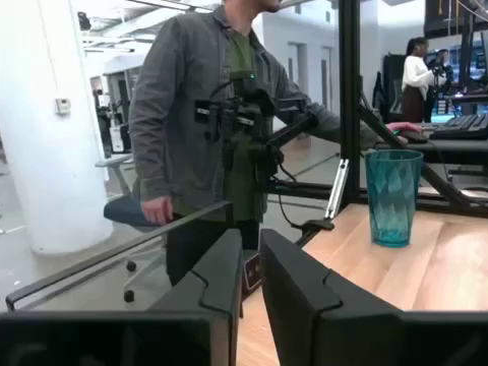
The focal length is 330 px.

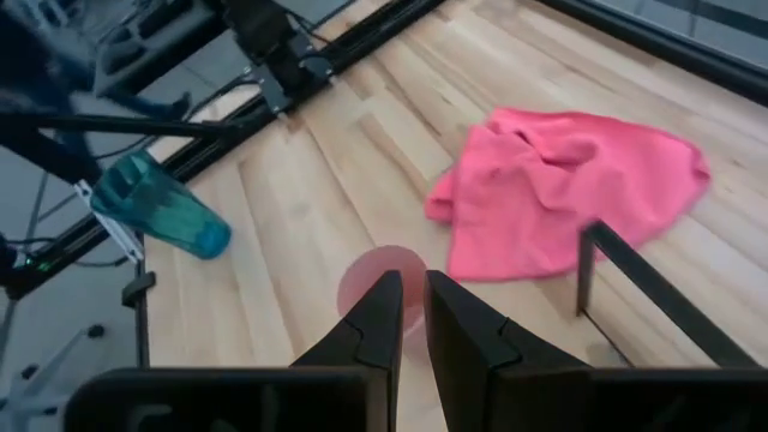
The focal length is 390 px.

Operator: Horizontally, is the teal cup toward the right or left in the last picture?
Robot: Left.
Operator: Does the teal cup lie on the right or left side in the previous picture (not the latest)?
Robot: Right.
